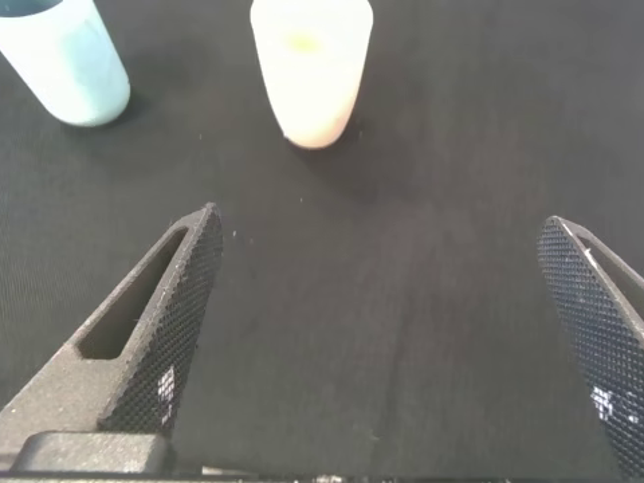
[request] What's the z-distance of the teal-green cup from the camera, in cm? Roughly is fine.
[reply] About 30 cm.
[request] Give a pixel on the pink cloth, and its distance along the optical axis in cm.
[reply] I'd need a view that shows the pink cloth, and this one doesn't.
[request] Answer this for the image: the cream-beige cup closer to the camera than the spot at pixel (279,188)?
[reply] Yes.
